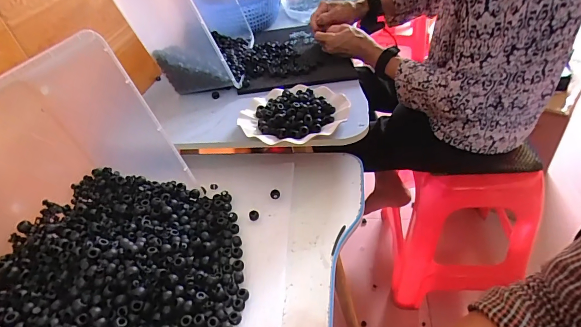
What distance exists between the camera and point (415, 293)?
1.027m

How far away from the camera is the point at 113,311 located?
0.413m

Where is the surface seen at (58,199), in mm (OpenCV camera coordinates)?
(-329, 50, 506)

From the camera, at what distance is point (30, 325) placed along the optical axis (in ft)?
1.316

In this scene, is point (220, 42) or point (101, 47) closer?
point (101, 47)

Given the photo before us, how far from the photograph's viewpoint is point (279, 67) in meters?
0.787

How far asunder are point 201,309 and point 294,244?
156mm

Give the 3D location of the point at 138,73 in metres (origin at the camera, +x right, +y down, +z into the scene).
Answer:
(-0.361, -0.212, 0.846)

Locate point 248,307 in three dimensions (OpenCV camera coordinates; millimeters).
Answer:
(-52, 178, 440)

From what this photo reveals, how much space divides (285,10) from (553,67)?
724mm

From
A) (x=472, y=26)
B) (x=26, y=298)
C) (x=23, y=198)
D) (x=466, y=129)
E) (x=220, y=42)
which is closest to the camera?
(x=26, y=298)

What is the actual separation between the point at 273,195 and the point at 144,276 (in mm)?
223

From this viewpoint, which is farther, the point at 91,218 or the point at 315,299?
the point at 91,218

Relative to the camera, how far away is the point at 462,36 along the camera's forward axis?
1.944 ft

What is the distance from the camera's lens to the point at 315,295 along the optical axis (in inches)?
17.83

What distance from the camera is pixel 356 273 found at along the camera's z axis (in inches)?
49.29

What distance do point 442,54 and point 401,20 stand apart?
23.5cm

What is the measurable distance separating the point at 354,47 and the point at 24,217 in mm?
642

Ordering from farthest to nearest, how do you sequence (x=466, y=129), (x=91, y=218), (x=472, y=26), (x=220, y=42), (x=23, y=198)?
1. (x=220, y=42)
2. (x=466, y=129)
3. (x=472, y=26)
4. (x=91, y=218)
5. (x=23, y=198)

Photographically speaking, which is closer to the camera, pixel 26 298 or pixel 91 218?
pixel 26 298

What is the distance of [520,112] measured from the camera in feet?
2.205

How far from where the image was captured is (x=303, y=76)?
2.517 feet

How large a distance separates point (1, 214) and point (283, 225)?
1.192 ft
